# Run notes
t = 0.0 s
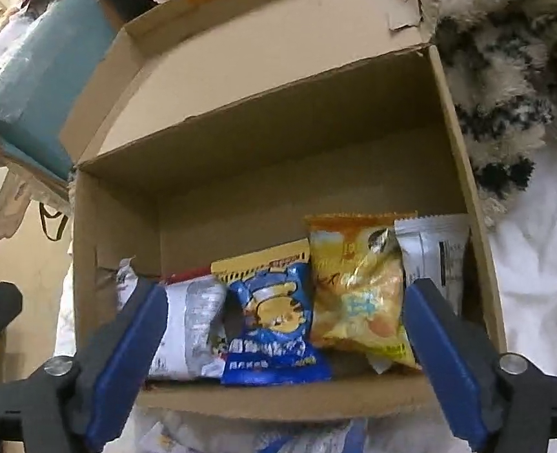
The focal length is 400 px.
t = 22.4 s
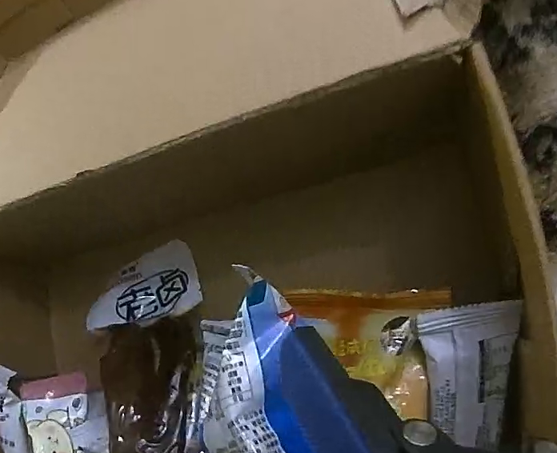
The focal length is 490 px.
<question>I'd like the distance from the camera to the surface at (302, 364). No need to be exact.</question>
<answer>4 in</answer>
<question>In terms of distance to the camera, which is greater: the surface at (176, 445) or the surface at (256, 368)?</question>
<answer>the surface at (176, 445)</answer>
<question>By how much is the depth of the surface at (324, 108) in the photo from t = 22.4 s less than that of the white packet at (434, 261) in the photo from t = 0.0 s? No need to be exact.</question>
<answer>2 in</answer>
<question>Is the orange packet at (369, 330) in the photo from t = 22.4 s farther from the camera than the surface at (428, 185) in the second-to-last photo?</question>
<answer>no</answer>
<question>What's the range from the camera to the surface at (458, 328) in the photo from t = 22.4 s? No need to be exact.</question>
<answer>7 in</answer>
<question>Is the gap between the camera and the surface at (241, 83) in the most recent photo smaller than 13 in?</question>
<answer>yes</answer>
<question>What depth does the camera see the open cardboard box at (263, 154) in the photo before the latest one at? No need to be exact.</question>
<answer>12 in</answer>
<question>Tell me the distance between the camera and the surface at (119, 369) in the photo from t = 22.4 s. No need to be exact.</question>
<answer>9 in</answer>
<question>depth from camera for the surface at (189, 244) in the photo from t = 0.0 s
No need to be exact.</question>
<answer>14 in</answer>
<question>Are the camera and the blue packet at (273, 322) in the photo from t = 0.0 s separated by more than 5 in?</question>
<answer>yes</answer>
